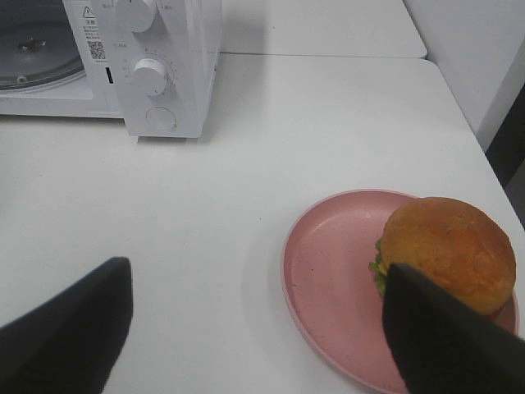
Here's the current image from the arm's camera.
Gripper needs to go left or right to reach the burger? Relative to the gripper, the burger is on the right.
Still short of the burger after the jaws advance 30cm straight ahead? no
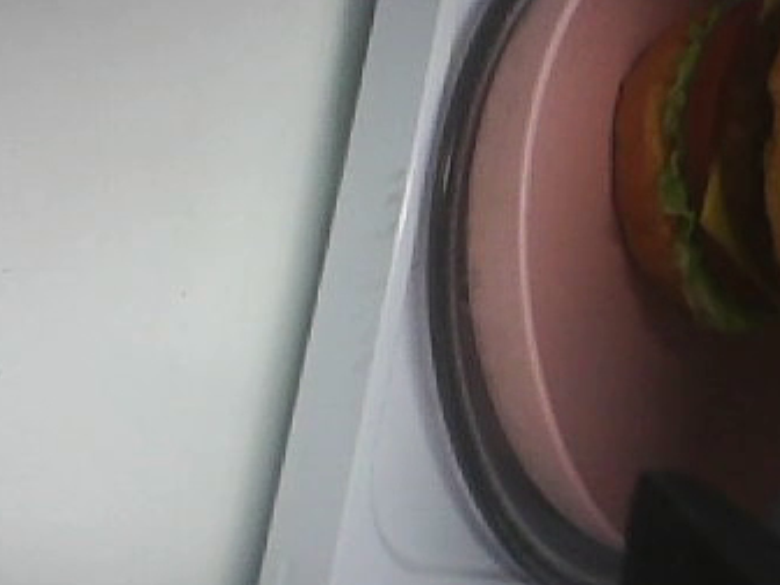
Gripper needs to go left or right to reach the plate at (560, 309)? Relative to the gripper, the plate at (560, 309) is on the right.
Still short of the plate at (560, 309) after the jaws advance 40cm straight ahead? no
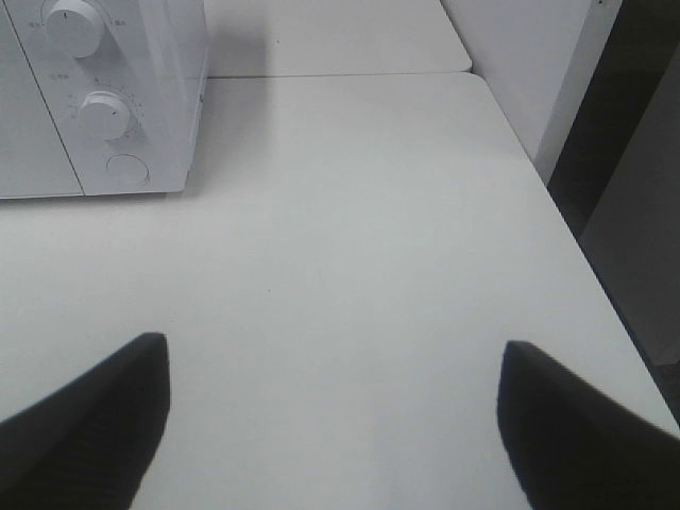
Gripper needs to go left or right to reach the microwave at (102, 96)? Relative to the gripper, the microwave at (102, 96) is on the left.
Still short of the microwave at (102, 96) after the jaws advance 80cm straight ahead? no
